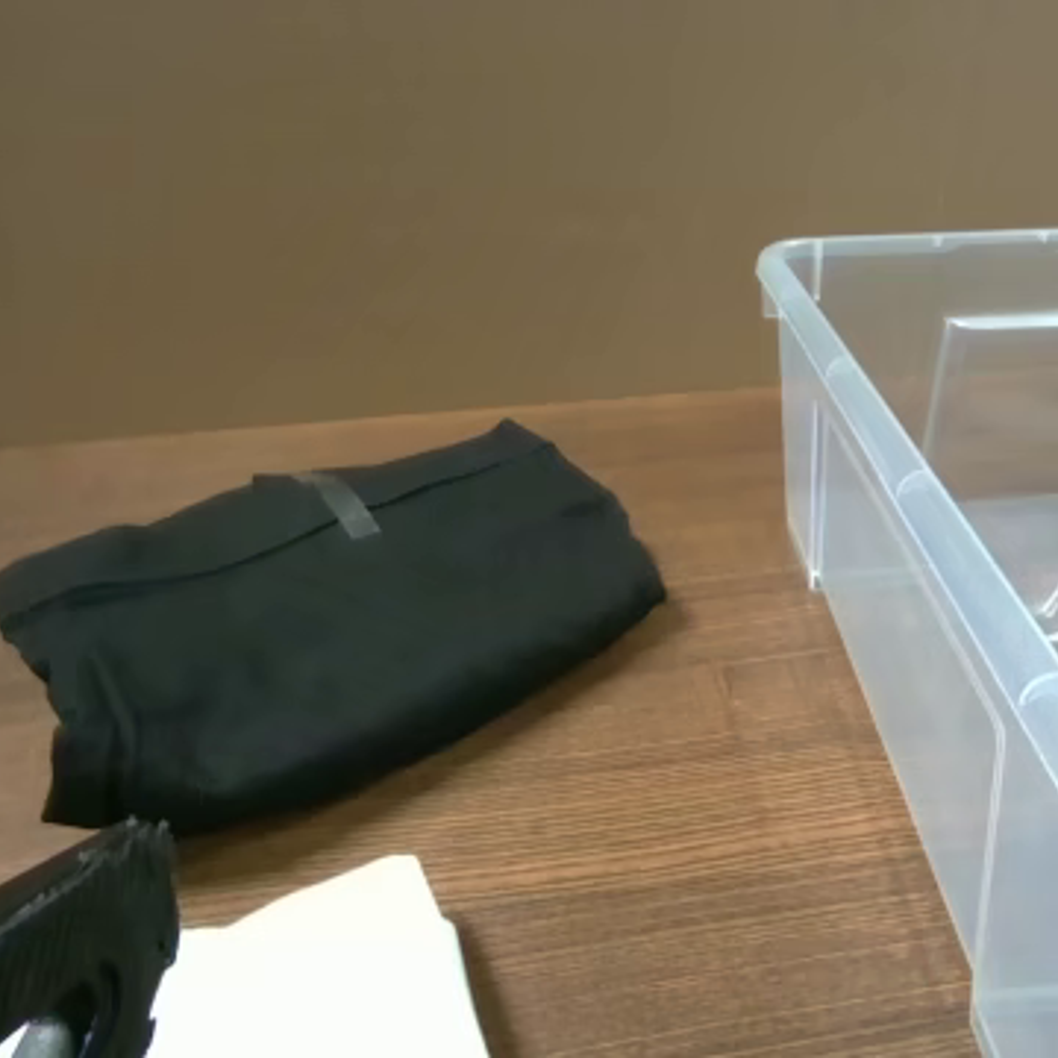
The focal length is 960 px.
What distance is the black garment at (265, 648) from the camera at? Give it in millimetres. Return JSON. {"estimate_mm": 343}
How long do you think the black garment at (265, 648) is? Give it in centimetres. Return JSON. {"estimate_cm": 22.2}
